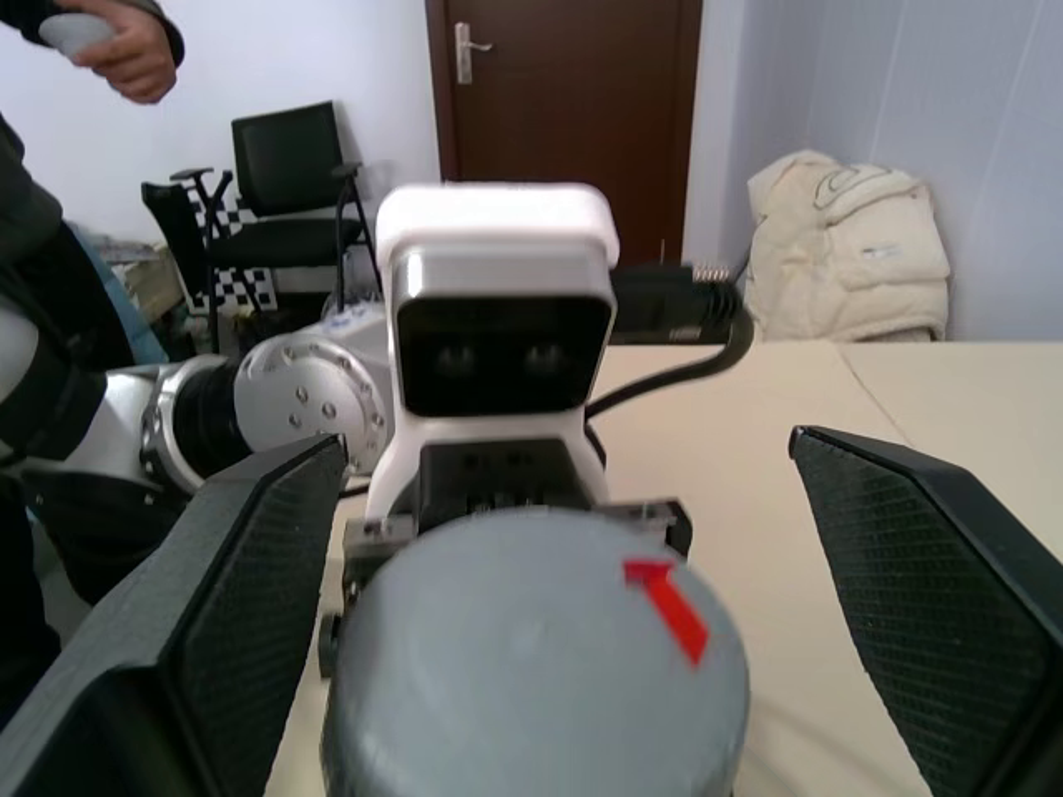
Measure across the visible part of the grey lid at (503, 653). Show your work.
Real span ≈ 4.9 cm
Endpoints: (339, 653), (743, 653)
Span in the image = 743 − 339 = 404 px
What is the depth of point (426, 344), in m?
0.129
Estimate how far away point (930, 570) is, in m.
0.070
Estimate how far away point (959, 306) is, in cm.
101.7
